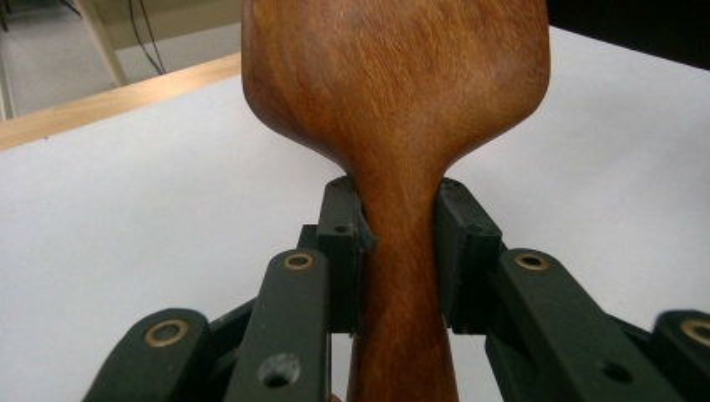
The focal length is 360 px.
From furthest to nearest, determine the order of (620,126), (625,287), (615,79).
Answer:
1. (615,79)
2. (620,126)
3. (625,287)

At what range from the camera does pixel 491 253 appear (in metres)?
0.069

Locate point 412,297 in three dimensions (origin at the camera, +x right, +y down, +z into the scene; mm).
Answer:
(13, 21, 79)

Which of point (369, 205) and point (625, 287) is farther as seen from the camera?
point (625, 287)

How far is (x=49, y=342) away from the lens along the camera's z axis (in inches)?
7.48

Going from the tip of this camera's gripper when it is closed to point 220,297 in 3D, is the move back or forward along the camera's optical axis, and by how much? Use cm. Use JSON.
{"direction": "forward", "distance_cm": 9.8}

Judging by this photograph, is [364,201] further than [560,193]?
No

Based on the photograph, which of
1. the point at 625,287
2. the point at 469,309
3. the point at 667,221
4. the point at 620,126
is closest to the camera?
the point at 469,309

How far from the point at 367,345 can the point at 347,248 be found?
0.025 m

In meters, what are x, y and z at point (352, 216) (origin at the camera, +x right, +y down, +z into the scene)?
(-0.001, 0.003, 0.074)

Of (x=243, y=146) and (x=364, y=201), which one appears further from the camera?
(x=243, y=146)

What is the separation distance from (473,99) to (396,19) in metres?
0.025

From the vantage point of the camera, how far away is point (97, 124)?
33.4 cm

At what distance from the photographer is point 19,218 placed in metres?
0.251

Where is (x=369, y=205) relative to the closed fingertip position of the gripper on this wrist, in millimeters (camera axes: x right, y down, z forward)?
(-7, -1, -29)

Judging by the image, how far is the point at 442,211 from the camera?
78mm

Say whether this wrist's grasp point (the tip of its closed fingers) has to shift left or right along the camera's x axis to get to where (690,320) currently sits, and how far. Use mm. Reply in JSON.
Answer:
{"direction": "right", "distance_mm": 41}

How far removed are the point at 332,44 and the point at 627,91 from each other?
0.425 m

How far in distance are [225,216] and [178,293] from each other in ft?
0.203

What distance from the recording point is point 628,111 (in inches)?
13.90

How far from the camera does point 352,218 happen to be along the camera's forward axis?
0.242 feet

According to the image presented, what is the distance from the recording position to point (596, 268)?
22.5 centimetres

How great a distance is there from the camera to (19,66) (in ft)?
6.512

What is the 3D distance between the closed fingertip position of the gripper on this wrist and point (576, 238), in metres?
0.191

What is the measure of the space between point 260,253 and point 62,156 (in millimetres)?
207

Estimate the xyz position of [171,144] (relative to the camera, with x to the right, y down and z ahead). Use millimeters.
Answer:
(-158, -49, 312)
